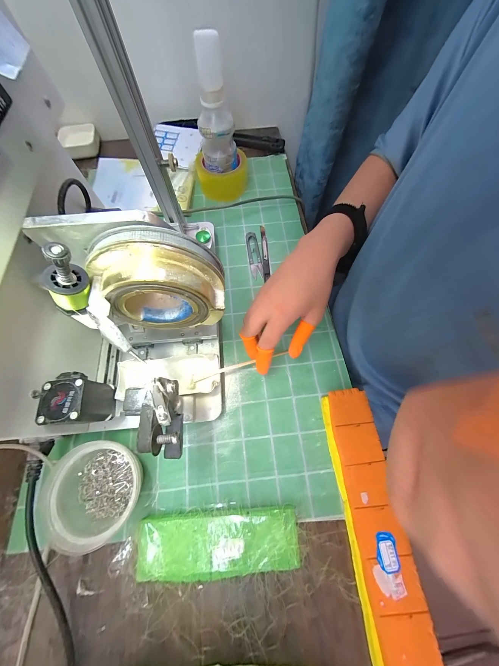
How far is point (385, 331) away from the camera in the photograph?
284mm

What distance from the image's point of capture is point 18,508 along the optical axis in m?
0.275

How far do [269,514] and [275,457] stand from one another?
6.0 cm

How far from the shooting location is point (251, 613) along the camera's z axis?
23.7 centimetres

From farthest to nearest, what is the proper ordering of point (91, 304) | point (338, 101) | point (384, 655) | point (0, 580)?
point (338, 101), point (0, 580), point (384, 655), point (91, 304)

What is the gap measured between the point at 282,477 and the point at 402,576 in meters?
0.145

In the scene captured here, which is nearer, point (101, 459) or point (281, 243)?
point (101, 459)

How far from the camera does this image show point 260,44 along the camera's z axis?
0.412 meters

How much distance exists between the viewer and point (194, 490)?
277 millimetres

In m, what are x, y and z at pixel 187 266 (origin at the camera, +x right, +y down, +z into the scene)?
(-0.051, -0.056, 0.184)

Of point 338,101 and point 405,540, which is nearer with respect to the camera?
point 405,540

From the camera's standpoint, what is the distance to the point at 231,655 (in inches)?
8.80

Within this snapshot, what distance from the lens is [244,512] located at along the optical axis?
259 mm

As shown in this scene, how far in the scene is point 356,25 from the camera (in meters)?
0.330

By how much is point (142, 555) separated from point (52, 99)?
1.651ft

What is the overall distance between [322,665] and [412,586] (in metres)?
0.122

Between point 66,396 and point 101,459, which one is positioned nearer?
point 66,396

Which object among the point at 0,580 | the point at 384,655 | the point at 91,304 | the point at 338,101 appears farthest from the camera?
the point at 338,101

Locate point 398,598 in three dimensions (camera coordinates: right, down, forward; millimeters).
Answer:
(150, 267, 221)

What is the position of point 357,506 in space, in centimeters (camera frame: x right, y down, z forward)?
(12.3, 19.8, 25.1)

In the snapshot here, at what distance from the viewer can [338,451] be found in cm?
27.4

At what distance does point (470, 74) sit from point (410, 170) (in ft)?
0.207

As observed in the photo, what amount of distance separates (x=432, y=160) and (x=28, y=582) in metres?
0.600
